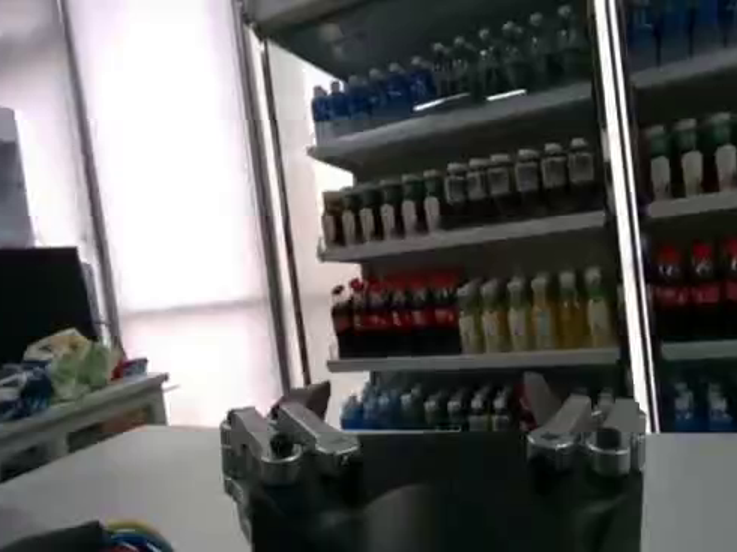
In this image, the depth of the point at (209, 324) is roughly 2.78 m.
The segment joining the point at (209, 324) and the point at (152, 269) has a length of 0.52 m.
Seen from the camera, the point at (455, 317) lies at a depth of 1.45 m.
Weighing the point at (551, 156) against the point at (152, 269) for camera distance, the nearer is the point at (551, 156).
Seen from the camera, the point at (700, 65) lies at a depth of 1.13 m.
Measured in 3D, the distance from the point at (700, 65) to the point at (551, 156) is 0.40 m.
